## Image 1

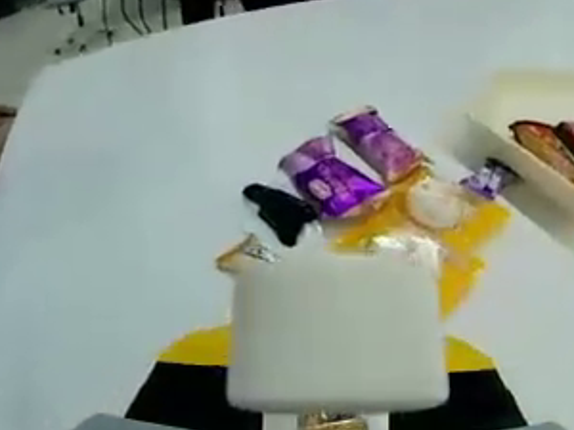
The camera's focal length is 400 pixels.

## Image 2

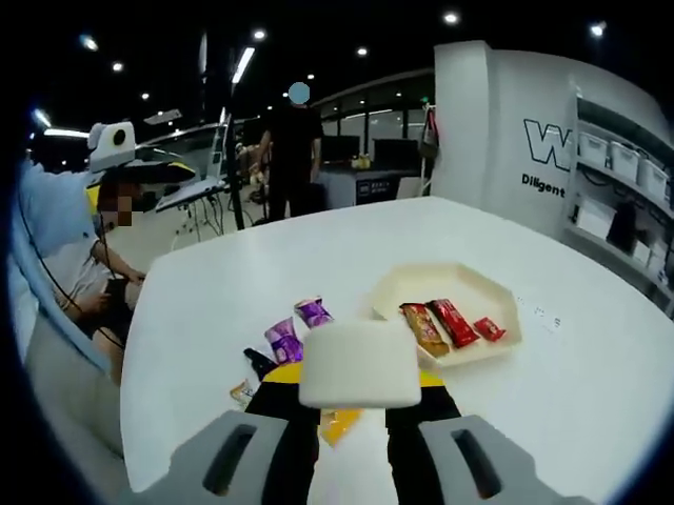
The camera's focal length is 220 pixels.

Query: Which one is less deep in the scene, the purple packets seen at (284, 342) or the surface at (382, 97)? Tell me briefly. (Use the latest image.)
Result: Closer: the purple packets seen at (284, 342)
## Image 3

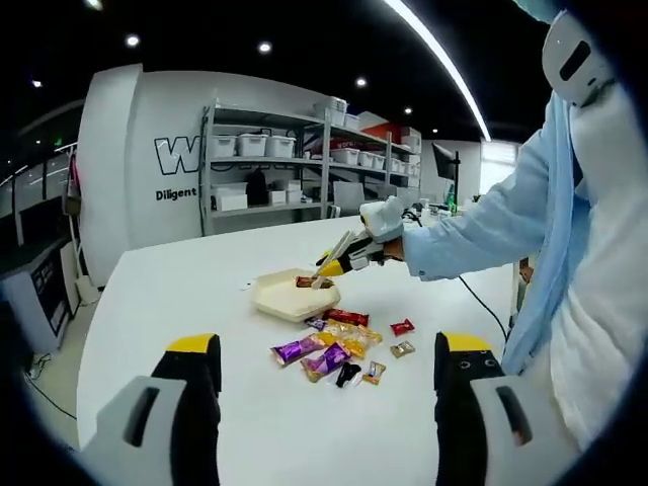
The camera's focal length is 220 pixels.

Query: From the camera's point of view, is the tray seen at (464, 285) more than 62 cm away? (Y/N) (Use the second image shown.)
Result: N
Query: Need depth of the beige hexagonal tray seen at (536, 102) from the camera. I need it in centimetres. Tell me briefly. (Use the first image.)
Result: I'd say 31 cm.
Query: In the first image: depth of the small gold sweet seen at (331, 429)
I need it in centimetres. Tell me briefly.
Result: Approximately 15 cm.
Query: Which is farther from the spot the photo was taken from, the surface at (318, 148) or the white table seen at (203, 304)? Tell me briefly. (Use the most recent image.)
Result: Looks like the surface at (318, 148).
